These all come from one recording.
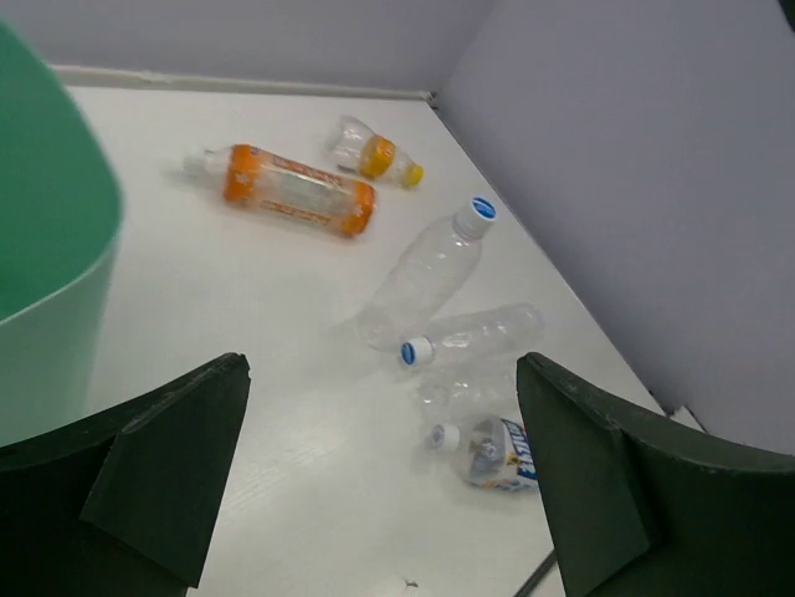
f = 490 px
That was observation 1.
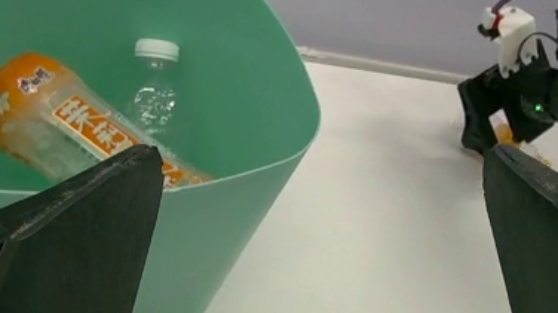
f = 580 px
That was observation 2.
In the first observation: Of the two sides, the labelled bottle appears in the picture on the left.
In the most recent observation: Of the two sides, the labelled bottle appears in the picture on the left.
